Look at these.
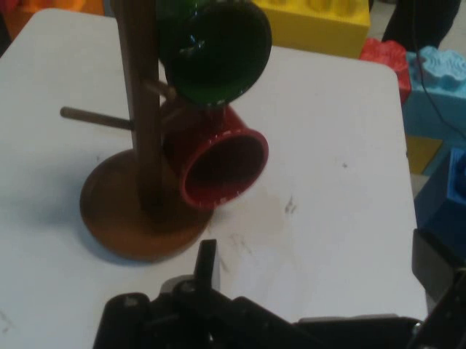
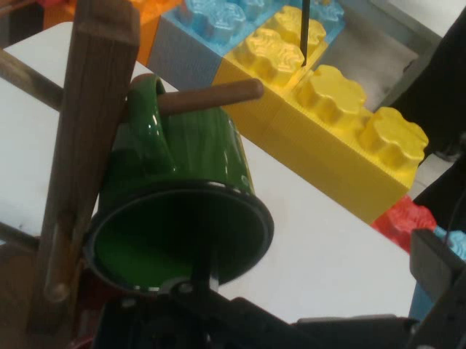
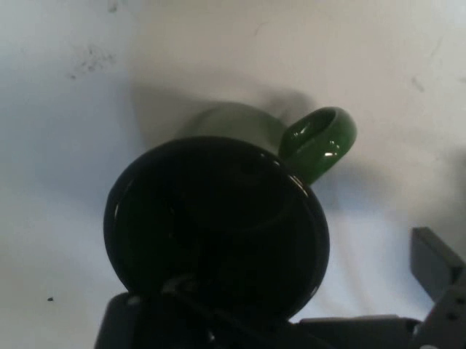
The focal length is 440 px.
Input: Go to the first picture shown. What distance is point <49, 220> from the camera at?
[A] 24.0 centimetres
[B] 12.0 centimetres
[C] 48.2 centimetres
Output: C
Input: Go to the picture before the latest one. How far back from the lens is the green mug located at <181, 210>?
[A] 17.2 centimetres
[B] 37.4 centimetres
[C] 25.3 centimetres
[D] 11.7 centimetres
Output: C
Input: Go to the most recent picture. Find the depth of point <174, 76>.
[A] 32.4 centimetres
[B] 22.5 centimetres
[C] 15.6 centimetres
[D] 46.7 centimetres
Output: B
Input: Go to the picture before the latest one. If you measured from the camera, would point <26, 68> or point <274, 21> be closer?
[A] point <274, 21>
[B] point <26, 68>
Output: B
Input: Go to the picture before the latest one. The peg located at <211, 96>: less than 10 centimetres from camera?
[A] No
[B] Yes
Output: A
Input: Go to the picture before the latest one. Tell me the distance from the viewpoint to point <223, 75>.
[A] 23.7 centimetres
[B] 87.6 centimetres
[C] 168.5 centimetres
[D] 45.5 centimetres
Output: B
